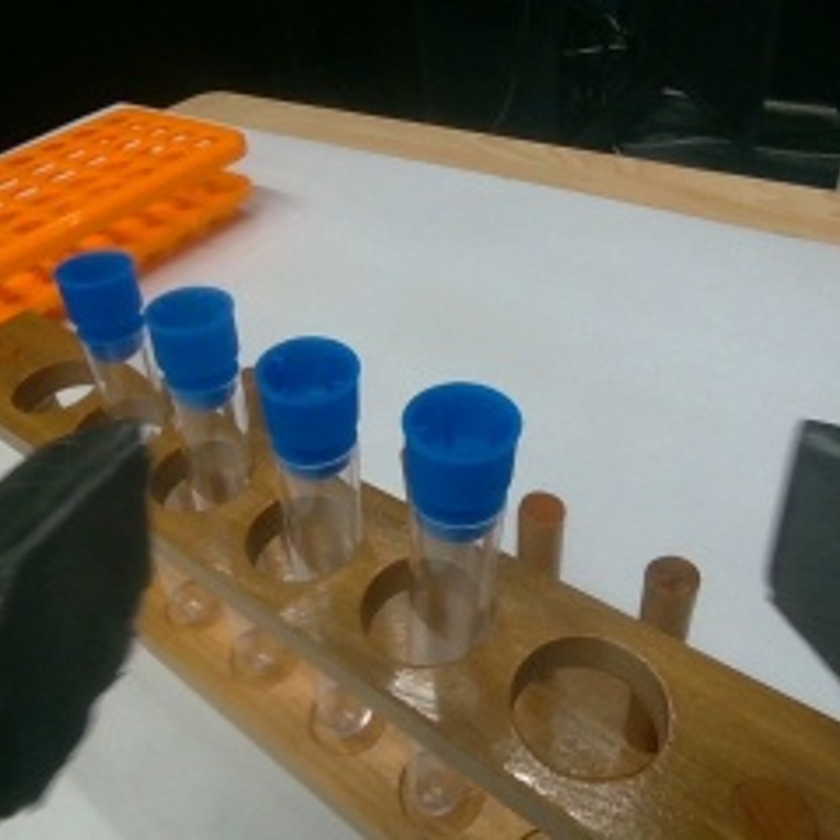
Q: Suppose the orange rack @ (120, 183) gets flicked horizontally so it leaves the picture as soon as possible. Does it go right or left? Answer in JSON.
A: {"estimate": "left"}
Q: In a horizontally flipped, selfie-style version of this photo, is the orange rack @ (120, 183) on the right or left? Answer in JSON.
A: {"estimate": "right"}
